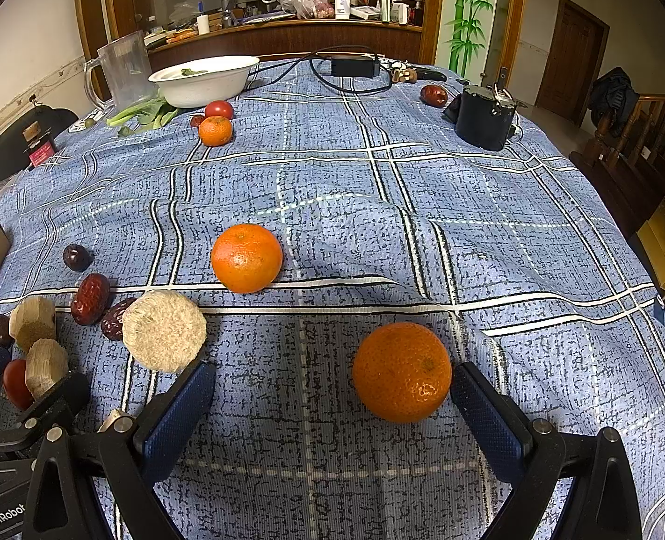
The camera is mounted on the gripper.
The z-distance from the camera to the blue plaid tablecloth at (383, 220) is 15.2 centimeters.
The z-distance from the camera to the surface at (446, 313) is 11.5 centimeters.
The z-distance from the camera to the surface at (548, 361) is 10.2 centimeters.
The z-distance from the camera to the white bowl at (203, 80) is 25.8 centimeters.
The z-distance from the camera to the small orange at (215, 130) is 21.9 centimeters.
